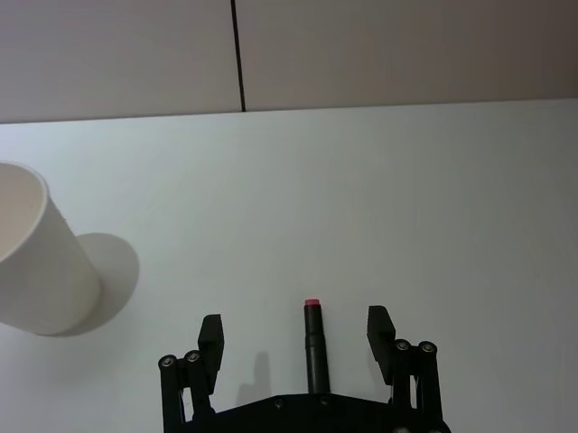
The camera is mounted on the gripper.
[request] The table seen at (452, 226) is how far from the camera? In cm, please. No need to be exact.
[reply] 39
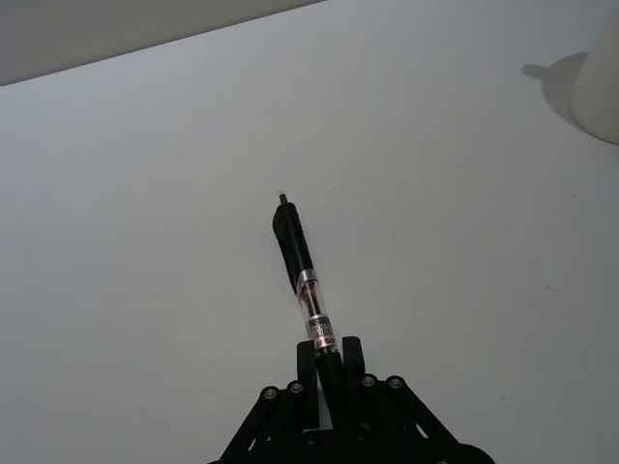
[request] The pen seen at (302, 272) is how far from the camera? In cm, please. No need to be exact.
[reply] 21
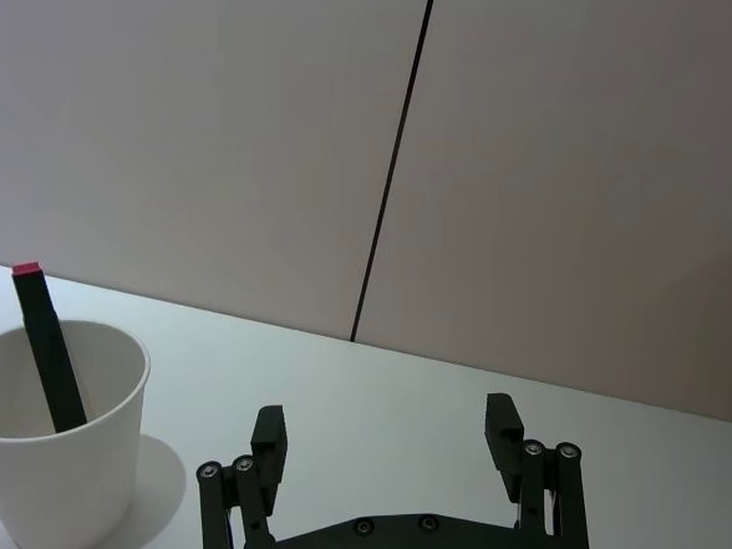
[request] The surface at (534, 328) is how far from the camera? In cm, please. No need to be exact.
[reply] 59
